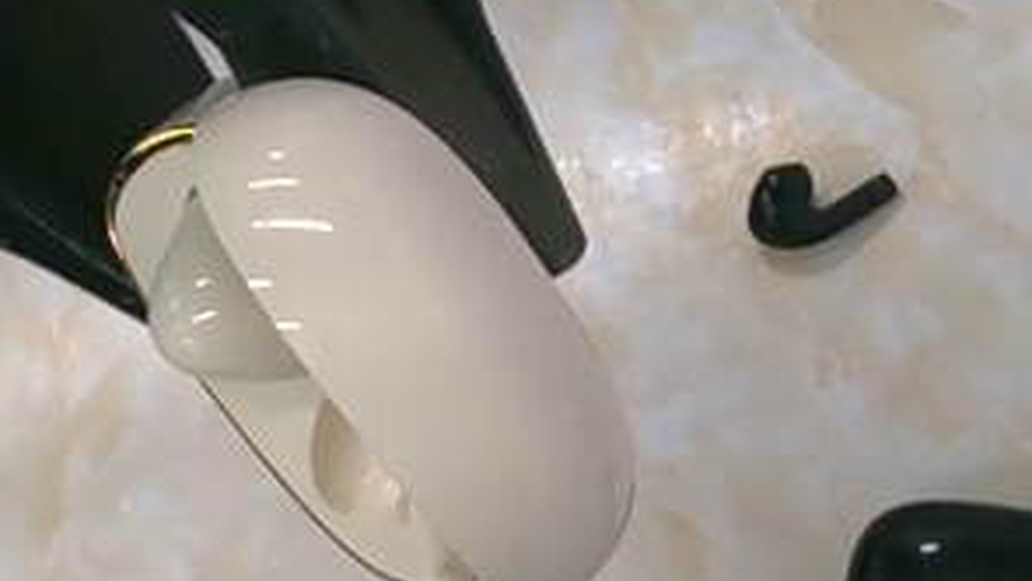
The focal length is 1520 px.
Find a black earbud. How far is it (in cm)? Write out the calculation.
Pixel: (788, 222)
Edges: (750, 206), (883, 206)
Apparent span = 883 − 750 = 133 px
True span ≈ 2.8 cm
Depth = focal length × true span ÷ apparent span = 1520 × 2.8 ÷ 133 = 32.0 cm
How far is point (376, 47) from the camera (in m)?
0.136
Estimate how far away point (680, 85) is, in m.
0.342
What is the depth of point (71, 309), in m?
0.381
